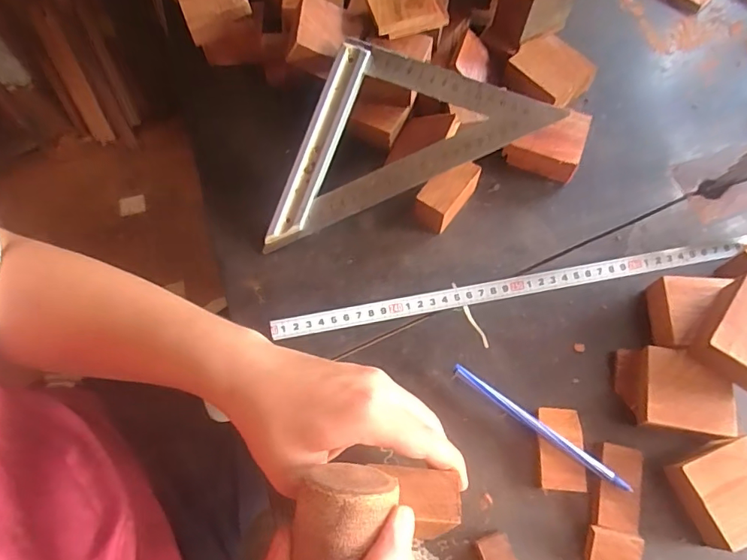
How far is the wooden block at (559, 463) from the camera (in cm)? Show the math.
Edge pixels: (558, 408), (564, 491)
True size ≈ 5.9 cm
Size in pixels = √((564 - 558)² + (491 - 408)²) = 83 px
Focal length ≈ 500 px
Distance = focal length × true size / size in pixels = 500 × 5.9 / 83 = 35.5 cm
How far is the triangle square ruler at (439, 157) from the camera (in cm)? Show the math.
Edge pixels: (263, 248), (568, 111)
True size ≈ 27.3 cm
Size in pixels = √((568 - 263)² + (248 - 111)²) = 334 px
Distance = focal length × true size / size in pixels = 500 × 27.3 / 334 = 40.9 cm
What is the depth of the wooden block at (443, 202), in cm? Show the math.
Edge pixels: (472, 162), (422, 226)
True size ≈ 6.7 cm
Size in pixels = √((472 - 422)² + (226 - 162)²) = 81 px
Distance = focal length × true size / size in pixels = 500 × 6.7 / 81 = 41.4 cm
